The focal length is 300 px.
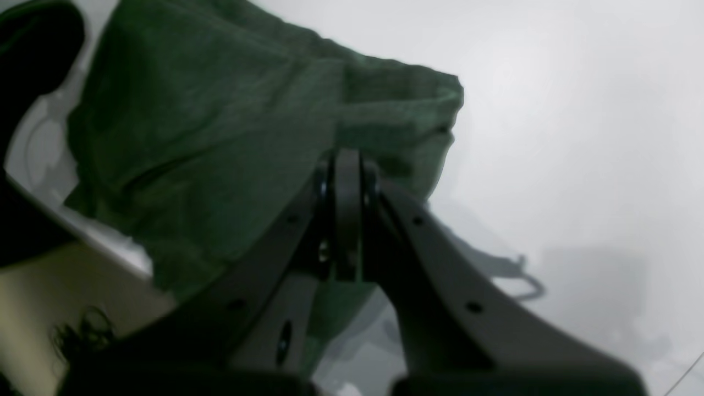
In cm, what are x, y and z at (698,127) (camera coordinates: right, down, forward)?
(15.3, -3.1, 13.0)

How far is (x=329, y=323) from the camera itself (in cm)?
20.9

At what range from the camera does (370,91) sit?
0.524 feet

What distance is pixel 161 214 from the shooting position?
0.207 meters

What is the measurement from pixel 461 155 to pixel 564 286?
0.090 meters

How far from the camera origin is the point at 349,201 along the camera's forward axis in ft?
0.301

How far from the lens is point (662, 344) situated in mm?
156

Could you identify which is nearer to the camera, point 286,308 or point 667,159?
point 286,308

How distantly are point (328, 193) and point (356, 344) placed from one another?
0.154 meters

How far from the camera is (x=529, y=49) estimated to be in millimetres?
140

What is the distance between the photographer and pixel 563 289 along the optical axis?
6.40 inches

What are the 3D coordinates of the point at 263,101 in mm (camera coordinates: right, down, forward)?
(-53, -57, 176)

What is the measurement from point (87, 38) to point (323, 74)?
19.1cm

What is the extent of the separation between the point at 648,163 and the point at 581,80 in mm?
51

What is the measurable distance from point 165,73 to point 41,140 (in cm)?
14.8

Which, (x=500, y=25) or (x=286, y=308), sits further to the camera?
(x=500, y=25)

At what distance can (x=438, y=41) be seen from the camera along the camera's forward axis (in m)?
0.151

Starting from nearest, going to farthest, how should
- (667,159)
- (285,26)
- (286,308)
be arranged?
(286,308) < (667,159) < (285,26)

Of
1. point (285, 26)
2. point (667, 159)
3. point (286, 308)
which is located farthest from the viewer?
point (285, 26)

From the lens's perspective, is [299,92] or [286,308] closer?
[286,308]

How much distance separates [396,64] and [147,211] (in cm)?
19.2

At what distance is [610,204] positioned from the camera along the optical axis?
14.7cm

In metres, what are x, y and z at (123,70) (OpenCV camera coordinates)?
(-0.164, -0.091, 0.213)
